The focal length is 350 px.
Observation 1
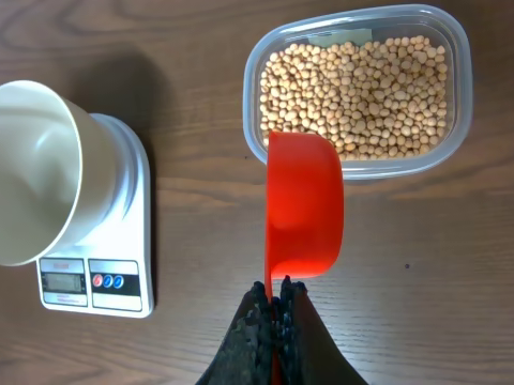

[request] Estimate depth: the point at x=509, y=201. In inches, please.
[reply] ~10.6 inches
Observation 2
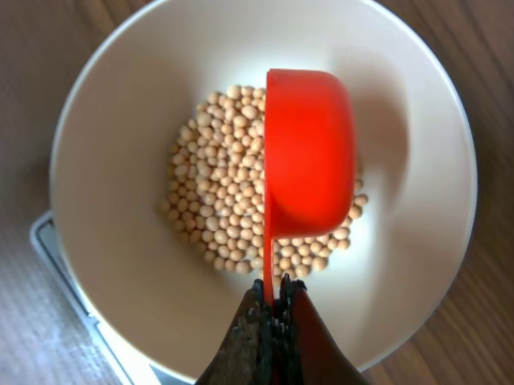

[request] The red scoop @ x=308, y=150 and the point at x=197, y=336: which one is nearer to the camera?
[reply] The red scoop @ x=308, y=150
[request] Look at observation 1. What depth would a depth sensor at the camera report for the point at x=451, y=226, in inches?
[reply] ~11.1 inches
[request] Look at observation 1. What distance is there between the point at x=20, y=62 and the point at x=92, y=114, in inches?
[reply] ~7.0 inches
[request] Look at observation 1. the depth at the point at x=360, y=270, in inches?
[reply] ~12.0 inches
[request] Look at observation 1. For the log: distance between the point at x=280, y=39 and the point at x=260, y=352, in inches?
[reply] ~9.9 inches
